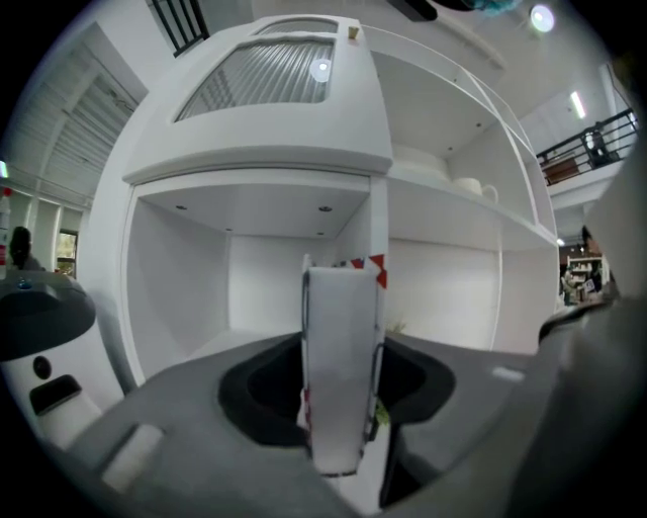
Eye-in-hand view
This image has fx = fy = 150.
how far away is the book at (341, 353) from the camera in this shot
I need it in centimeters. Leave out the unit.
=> 6.9
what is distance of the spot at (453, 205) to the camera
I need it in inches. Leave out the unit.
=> 6.6
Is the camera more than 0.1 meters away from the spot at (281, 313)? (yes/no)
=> yes
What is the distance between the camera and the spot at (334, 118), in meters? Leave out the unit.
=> 0.114
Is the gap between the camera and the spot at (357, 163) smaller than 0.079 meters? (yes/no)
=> no
